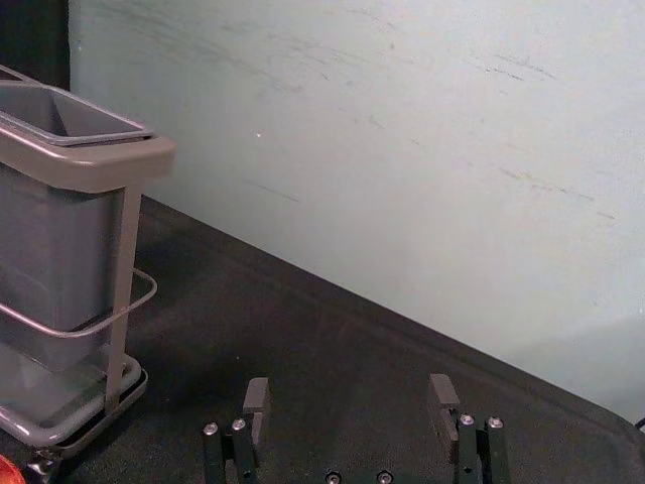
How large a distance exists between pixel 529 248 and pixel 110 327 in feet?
2.108

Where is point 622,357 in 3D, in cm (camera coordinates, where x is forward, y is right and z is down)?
(67.0, 51.2, 19.5)

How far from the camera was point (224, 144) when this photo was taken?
2.477 ft

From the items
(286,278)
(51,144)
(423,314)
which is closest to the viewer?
(51,144)

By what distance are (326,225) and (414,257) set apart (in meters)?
0.174

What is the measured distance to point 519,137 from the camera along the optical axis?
0.598m

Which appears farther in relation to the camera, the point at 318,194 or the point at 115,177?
the point at 318,194

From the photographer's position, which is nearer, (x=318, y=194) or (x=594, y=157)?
(x=594, y=157)

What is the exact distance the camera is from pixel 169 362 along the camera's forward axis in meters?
0.273

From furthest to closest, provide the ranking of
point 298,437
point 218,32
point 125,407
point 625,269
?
point 218,32 → point 625,269 → point 298,437 → point 125,407

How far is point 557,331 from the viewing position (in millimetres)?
689

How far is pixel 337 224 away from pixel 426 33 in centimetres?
34.3

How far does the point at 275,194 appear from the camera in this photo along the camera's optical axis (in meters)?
0.760

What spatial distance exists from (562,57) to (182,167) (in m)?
0.675

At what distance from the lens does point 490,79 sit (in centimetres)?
58.2

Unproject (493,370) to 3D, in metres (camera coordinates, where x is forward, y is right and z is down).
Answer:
(0.389, 0.169, 0.126)

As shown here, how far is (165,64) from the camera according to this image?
28.81 inches

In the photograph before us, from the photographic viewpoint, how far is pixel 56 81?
2.522 feet

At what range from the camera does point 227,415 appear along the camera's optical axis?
0.251 m

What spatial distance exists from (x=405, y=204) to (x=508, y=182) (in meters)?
0.166

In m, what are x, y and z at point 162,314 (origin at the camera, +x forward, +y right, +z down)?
(0.313, -0.126, 0.056)

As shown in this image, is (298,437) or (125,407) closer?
(125,407)

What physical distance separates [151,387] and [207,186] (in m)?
0.599
